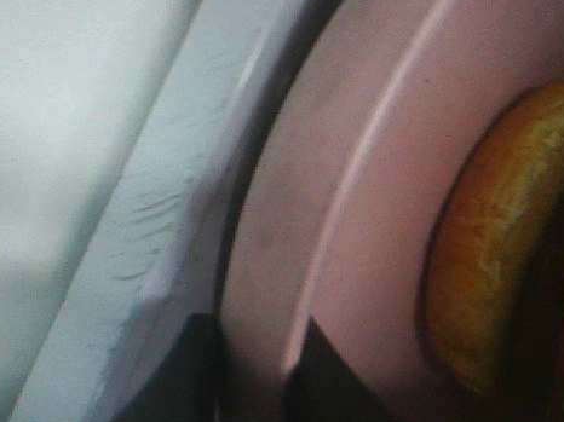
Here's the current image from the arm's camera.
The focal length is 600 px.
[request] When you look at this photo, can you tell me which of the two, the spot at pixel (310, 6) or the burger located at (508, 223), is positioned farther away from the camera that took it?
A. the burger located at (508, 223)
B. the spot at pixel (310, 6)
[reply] A
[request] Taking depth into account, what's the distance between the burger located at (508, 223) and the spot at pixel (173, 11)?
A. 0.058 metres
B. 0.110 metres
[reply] B
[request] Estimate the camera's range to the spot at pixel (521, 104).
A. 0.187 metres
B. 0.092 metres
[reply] A
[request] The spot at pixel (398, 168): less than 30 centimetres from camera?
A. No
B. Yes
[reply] B
